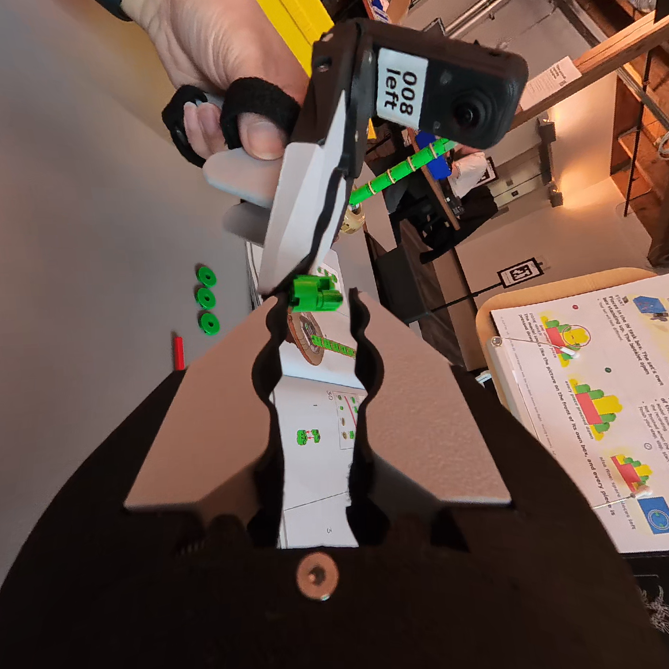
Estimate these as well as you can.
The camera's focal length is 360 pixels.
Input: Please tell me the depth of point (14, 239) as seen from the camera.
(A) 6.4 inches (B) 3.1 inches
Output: A
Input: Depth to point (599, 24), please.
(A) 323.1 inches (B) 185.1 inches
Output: B
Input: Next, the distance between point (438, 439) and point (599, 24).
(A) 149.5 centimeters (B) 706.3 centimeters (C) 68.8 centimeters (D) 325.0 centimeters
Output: B
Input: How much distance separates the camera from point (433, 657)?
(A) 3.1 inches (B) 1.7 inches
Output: B
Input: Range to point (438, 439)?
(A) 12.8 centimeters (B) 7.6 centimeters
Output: B
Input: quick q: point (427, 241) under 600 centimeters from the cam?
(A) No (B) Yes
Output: B
